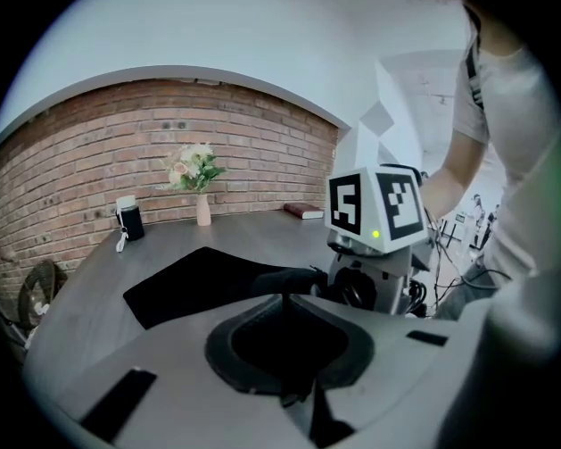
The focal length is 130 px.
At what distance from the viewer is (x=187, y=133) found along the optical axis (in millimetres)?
481

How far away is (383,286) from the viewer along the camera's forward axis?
0.318 feet

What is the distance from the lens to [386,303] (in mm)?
88

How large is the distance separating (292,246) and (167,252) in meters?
0.39

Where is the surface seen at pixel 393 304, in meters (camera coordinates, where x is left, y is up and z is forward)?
(-0.094, -0.067, 0.081)

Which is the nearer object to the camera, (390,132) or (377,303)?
(377,303)

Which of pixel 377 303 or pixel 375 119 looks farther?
pixel 375 119

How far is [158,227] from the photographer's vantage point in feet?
1.58

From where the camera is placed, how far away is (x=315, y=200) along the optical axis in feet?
3.46

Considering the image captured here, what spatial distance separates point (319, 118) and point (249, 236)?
3.214 feet

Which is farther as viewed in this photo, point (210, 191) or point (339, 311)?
point (210, 191)

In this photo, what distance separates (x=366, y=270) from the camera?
12.1 centimetres

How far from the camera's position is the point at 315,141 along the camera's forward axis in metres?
0.87

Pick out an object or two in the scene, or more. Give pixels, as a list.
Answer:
- white wall [263, 42]

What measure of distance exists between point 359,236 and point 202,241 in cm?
45.2

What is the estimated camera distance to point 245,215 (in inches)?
27.94

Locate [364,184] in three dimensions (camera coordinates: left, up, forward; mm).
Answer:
(-61, 30, 87)

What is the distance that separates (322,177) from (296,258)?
2.826 ft
